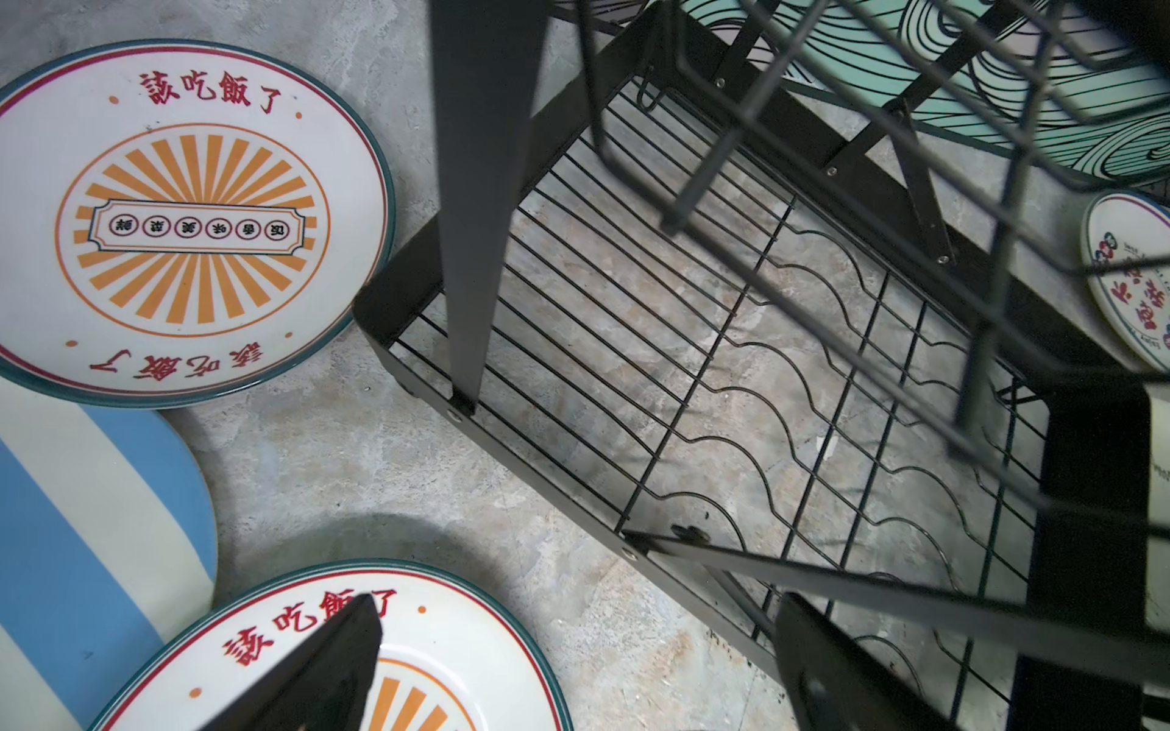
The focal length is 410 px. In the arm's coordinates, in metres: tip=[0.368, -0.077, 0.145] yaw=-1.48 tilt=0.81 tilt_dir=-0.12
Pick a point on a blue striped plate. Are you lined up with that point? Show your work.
Blue striped plate: pixel (107, 519)
Going straight down, the gripper lands at: (520, 560)
Error right in the picture ≈ -0.188 m
Error up in the picture ≈ 0.022 m
Picture right, in the arm's axes = (cos(yaw), sin(yaw)) = (cos(-1.48), sin(-1.48)) = (0.091, -0.996)
Picture up, in the arm's axes = (-sin(yaw), cos(yaw)) = (0.996, 0.091)
Move = error right × picture right + error up × picture up = -0.188 × (0.091, -0.996) + 0.022 × (0.996, 0.091) = (0.005, 0.189) m
New position = tip + move = (0.368, -0.077) + (0.005, 0.189) = (0.373, 0.112) m
Length of the move = √(0.005² + 0.189²) = 0.189 m
Lined up (within 0.02 m)? 0.189 ≥ 0.02, so no
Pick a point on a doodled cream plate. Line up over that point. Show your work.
Doodled cream plate: pixel (197, 189)
Going straight down, the gripper lands at: (520, 560)
Error right in the picture ≈ -0.188 m
Error up in the picture ≈ 0.187 m
Picture right, in the arm's axes = (cos(yaw), sin(yaw)) = (cos(-1.48), sin(-1.48)) = (0.091, -0.996)
Picture up, in the arm's axes = (-sin(yaw), cos(yaw)) = (0.996, 0.091)
Move = error right × picture right + error up × picture up = -0.188 × (0.091, -0.996) + 0.187 × (0.996, 0.091) = (0.169, 0.204) m
New position = tip + move = (0.368, -0.077) + (0.169, 0.204) = (0.537, 0.127) m
Length of the move = √(0.169² + 0.204²) = 0.265 m
Lined up to begin with (within 0.02 m)? 0.265 ≥ 0.02, so no
